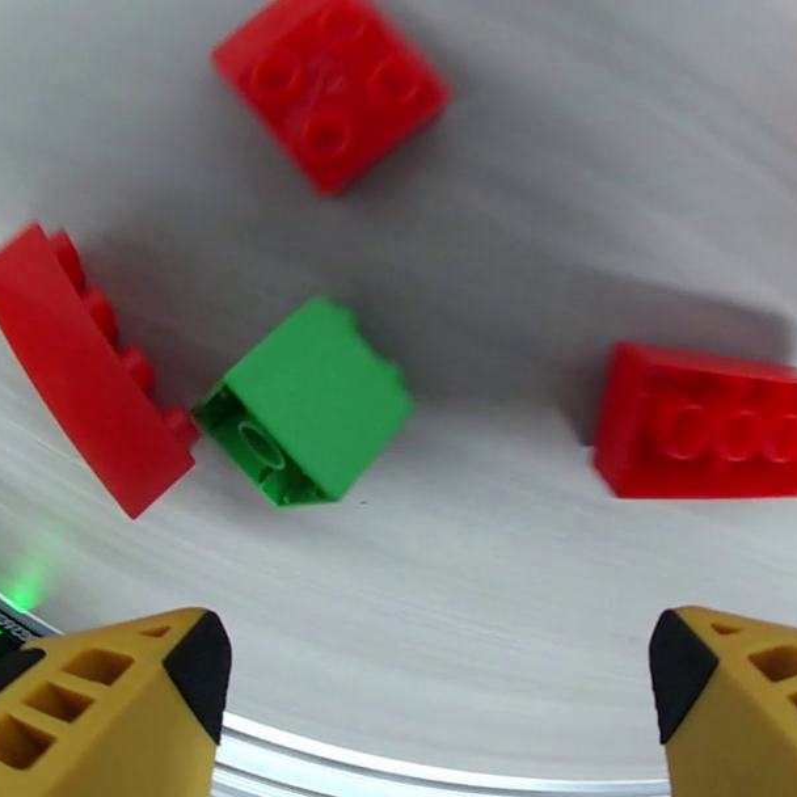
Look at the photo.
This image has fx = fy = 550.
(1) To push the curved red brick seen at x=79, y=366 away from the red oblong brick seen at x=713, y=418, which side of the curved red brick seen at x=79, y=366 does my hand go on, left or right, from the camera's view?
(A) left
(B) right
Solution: (B)
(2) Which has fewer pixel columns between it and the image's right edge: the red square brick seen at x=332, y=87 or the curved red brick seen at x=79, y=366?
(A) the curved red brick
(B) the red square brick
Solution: (B)
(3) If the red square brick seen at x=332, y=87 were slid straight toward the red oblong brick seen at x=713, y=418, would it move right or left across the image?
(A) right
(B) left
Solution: (A)
